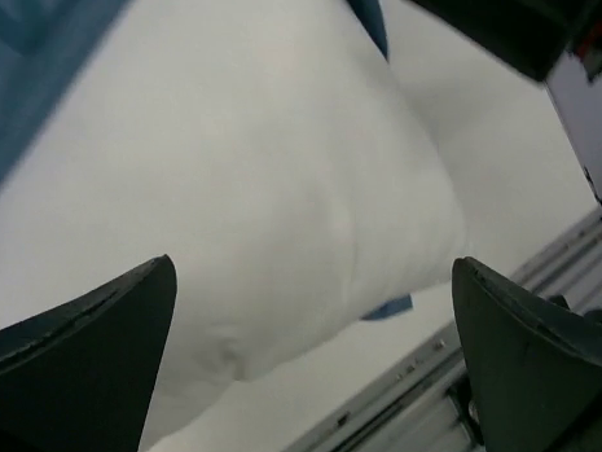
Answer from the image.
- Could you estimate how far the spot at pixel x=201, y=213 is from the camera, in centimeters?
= 29.0
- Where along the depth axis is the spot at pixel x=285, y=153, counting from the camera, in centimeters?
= 28.9
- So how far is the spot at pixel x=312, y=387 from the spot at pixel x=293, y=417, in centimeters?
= 2.8
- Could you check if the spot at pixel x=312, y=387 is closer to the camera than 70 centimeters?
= Yes
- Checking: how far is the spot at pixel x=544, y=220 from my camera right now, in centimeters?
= 59.9
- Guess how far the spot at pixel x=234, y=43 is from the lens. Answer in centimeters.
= 29.5
